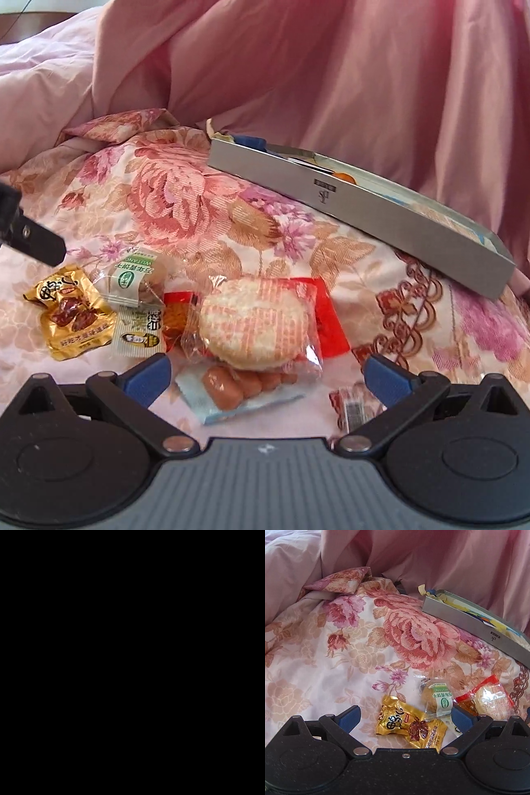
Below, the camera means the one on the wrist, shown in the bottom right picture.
| point (514, 620) observed depth (metres) | 0.428 |
| the floral bedspread at pixel (322, 662) depth from viewpoint (metres) | 0.239 |
| the floral bedspread at pixel (322, 662) / the pink curtain at pixel (445, 560) distance (metres) | 0.506 |
| point (424, 545) distance to camera (metres) | 0.459 |
| estimated depth of the pink curtain at pixel (445, 560) (metres) | 0.435 |
| proximity winner point (449, 625) vs point (431, 733) | point (431, 733) |
| further back: point (454, 584) or point (314, 632) | point (454, 584) |
